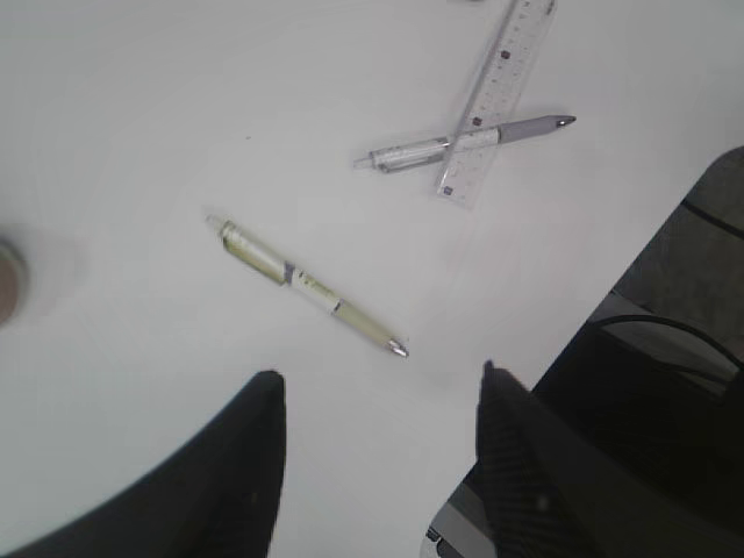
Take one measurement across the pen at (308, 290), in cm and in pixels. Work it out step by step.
Real size ≈ 14.7 cm
Endpoints: (207, 220), (402, 356)
Size in pixels = √((402 − 207)² + (356 − 220)²) = 238 px
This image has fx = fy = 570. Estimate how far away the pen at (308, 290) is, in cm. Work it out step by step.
Distance from the camera = focal length × real size ÷ size in pixels = 570 × 14.7 ÷ 238 = 35.2 cm
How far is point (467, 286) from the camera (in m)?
0.37
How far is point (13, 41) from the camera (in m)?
0.34
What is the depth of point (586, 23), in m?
0.39
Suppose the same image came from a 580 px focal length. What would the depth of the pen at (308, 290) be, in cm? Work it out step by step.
Distance from the camera = focal length × real size ÷ size in pixels = 580 × 14.7 ÷ 238 = 35.8 cm
